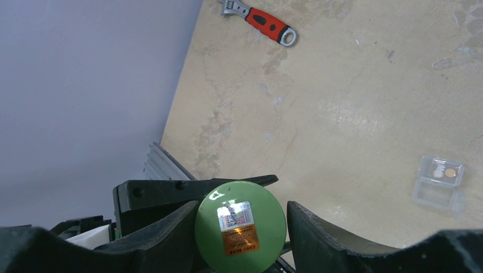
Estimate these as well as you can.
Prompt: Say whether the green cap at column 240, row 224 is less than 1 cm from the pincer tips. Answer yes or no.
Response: No

